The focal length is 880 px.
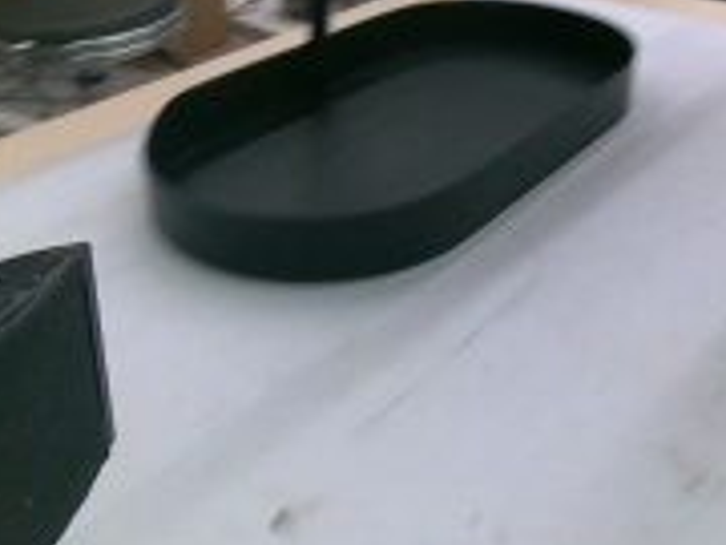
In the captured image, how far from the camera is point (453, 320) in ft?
1.02

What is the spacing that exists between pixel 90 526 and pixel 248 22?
2360 millimetres

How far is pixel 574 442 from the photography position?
0.26 m

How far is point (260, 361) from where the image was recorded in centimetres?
29.8

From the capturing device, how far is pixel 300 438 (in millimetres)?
268

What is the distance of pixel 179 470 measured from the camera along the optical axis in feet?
0.85

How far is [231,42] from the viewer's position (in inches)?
94.30

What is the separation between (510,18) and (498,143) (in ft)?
0.47

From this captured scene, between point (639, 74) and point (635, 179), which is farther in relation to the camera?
point (639, 74)

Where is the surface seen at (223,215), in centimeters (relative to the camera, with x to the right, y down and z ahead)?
(-5.0, -2.1, 32.3)

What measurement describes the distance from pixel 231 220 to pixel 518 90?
0.23 metres

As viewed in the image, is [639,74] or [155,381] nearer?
[155,381]

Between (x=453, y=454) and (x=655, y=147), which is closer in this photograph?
(x=453, y=454)

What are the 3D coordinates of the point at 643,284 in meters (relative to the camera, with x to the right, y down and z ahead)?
(0.107, 0.005, 0.325)

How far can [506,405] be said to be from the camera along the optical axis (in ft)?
0.90

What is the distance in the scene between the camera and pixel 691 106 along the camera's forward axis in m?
0.46

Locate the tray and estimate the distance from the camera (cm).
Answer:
(389, 135), 44.2 cm

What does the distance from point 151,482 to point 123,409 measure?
34 mm
